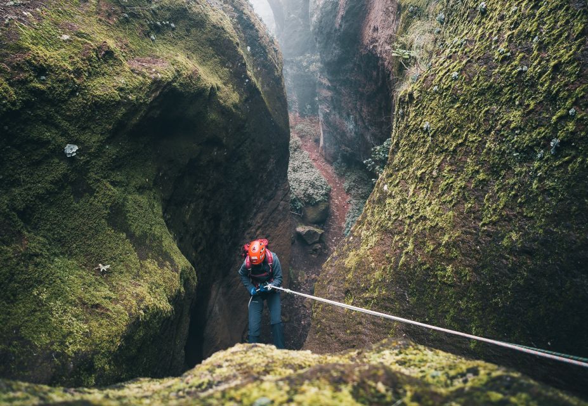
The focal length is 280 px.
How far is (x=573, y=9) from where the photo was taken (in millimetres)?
3449

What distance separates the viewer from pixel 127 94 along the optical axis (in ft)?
15.4

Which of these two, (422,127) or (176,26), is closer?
(422,127)

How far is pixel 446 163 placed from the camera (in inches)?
187

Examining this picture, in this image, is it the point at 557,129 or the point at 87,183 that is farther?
the point at 87,183

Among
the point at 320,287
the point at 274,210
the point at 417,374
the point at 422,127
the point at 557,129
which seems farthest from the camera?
the point at 274,210

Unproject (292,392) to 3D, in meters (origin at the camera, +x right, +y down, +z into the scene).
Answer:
(-0.01, 1.15, 1.71)

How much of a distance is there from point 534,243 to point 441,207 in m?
1.33

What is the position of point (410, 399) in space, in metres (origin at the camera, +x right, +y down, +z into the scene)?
(0.68, 1.14, 1.64)

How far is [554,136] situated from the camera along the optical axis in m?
3.39

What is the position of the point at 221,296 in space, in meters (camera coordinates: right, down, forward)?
(-2.30, 2.94, 8.88)

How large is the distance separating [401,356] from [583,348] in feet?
7.86

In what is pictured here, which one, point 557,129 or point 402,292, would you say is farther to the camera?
point 402,292

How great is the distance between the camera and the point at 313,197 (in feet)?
55.2

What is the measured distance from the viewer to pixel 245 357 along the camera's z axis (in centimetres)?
260

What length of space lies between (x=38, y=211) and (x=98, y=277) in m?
1.11

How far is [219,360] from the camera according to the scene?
259 cm

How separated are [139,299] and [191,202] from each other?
3.41 metres

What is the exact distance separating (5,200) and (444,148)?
20.4 ft

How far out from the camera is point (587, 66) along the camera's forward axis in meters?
3.20

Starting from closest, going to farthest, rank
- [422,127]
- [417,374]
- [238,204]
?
[417,374]
[422,127]
[238,204]

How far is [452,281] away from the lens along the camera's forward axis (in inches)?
163

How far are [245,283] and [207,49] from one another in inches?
260
